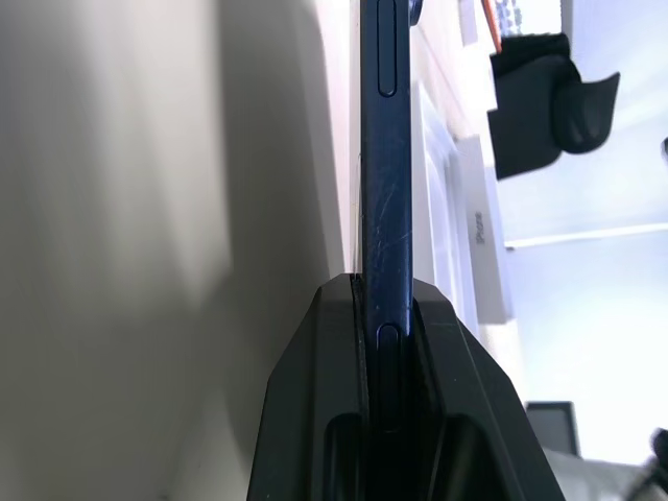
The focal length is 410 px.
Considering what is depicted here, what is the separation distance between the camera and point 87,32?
7.2 centimetres

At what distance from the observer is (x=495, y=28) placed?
0.646 m

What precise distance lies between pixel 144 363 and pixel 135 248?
0.067 ft

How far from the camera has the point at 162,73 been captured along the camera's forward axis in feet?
0.280

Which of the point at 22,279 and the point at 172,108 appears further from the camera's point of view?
the point at 172,108

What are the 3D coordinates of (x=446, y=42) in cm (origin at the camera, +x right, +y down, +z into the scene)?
(11.6, -21.8, 41.8)

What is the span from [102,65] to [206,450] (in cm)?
7.5

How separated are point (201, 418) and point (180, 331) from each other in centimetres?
1.7

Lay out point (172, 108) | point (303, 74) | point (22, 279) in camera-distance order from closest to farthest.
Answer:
point (22, 279), point (172, 108), point (303, 74)

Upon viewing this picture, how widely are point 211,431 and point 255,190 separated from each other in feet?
0.190

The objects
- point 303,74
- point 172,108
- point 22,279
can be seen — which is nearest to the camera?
point 22,279

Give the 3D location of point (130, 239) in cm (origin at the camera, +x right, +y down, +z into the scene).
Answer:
(-3.6, -0.2, 7.3)

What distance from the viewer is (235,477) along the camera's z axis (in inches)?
3.30

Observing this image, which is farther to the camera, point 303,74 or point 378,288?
point 303,74

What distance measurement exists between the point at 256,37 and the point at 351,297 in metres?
0.085

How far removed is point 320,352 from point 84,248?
0.042 metres

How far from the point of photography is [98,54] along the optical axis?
0.240ft

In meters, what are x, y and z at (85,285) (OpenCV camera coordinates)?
(-0.040, 0.005, 0.066)

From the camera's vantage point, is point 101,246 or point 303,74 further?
point 303,74

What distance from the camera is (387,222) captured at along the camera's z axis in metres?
0.070

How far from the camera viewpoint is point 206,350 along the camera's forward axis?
82 mm

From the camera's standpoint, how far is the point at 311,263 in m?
0.126

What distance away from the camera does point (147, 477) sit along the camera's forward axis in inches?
2.69
